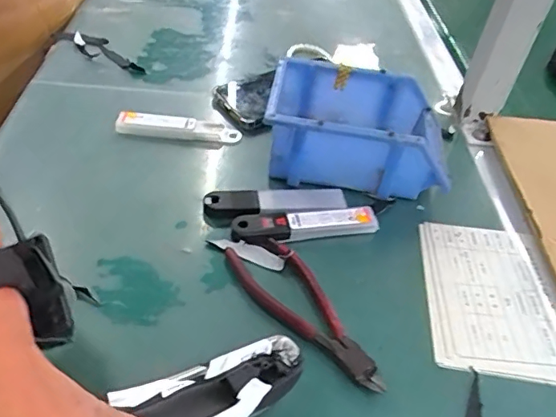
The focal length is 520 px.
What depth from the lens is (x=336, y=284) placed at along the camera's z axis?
1.375ft

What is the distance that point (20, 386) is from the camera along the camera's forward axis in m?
0.252

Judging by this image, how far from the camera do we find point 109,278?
1.319 ft

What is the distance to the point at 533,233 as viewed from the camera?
1.579 ft

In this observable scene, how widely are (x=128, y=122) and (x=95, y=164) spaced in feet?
0.306

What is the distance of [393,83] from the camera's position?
0.523 meters

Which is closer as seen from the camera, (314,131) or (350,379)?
(350,379)

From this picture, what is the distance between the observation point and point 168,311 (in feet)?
1.269

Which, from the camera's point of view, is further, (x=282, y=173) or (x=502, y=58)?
(x=502, y=58)

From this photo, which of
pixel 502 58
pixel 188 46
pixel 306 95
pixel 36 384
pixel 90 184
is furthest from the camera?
pixel 502 58

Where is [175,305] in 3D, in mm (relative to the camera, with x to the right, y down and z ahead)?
(-78, 74, 392)

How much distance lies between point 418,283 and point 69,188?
406 mm

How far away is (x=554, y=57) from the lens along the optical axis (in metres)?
0.752

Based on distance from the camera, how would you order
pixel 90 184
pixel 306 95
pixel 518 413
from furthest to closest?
pixel 90 184 → pixel 306 95 → pixel 518 413

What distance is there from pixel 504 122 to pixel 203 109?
1.108ft

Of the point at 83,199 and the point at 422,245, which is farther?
the point at 83,199

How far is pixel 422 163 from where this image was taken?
45.9 centimetres

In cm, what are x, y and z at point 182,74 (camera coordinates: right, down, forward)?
(-11.7, -16.4, 63.0)

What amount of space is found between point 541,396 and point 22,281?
1.154 feet

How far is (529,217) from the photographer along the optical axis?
0.489 m

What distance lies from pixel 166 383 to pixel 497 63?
0.737 metres

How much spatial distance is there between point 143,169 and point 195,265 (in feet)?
0.648

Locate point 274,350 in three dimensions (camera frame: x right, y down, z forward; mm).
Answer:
(-2, 95, 345)
